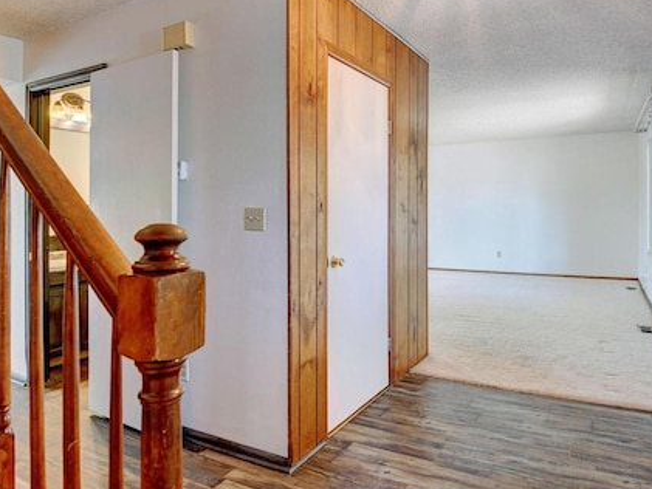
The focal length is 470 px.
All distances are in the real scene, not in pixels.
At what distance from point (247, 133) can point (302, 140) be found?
0.27 meters

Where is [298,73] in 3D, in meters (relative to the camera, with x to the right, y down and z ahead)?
(-0.12, -0.78, 2.14)

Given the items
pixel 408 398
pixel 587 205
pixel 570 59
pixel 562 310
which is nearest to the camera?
pixel 408 398

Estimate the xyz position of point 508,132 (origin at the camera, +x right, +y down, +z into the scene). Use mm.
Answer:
(2807, -1719, 6875)

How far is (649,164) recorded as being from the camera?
5506 mm

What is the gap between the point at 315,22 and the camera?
2263 mm

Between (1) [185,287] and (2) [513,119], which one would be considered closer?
(1) [185,287]

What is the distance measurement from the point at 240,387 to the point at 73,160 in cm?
328

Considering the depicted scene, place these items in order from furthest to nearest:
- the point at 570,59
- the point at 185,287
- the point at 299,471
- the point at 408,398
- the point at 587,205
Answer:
the point at 587,205
the point at 570,59
the point at 408,398
the point at 299,471
the point at 185,287

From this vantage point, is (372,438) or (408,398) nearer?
(372,438)

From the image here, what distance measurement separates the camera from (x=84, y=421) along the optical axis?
9.25 feet

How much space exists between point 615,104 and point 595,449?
4367mm

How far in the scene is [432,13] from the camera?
108 inches

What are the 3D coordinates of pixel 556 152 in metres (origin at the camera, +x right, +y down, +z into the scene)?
(3.82, -1.52, 7.36)

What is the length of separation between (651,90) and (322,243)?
3762 mm

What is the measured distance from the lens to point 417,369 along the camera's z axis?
3.37 meters

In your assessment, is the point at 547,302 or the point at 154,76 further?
the point at 547,302

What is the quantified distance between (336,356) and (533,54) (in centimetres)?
275

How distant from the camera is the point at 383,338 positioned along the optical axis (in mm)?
2956

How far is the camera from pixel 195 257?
2.45m

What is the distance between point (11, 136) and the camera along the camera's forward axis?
39.2 inches

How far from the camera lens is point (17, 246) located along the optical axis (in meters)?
3.43

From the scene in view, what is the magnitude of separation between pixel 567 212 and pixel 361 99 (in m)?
6.02
